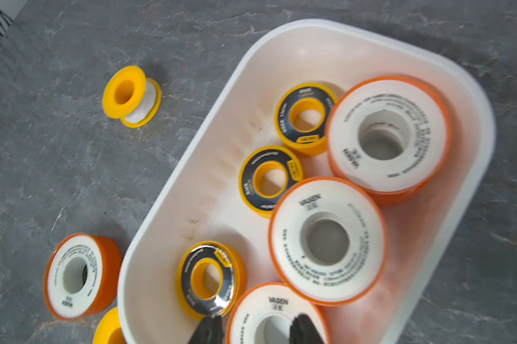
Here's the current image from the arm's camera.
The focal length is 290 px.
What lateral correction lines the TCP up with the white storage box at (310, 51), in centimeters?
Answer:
4.1 centimeters to the right, roughly.
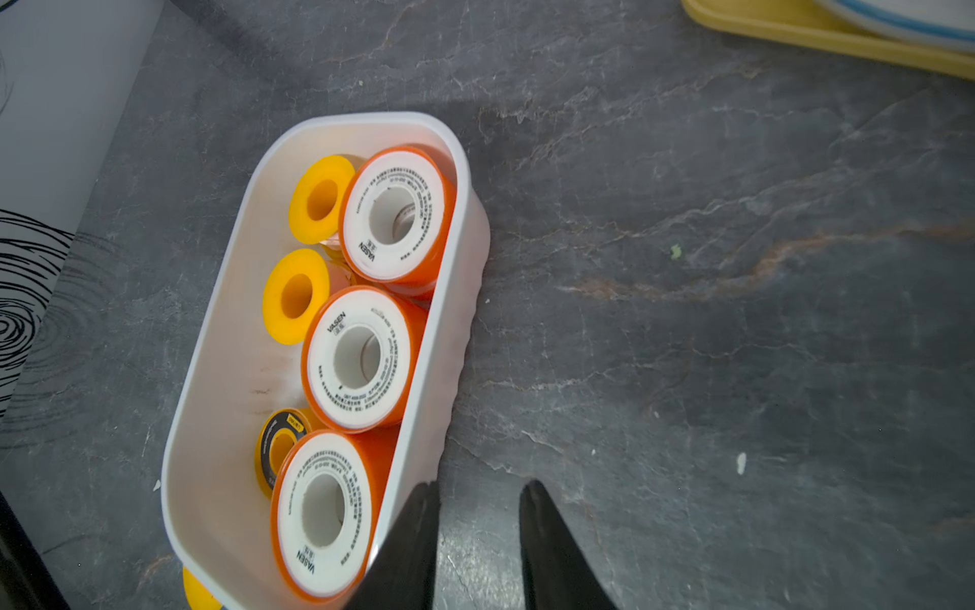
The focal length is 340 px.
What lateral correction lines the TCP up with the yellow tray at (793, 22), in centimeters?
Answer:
15.4 centimeters to the right, roughly.
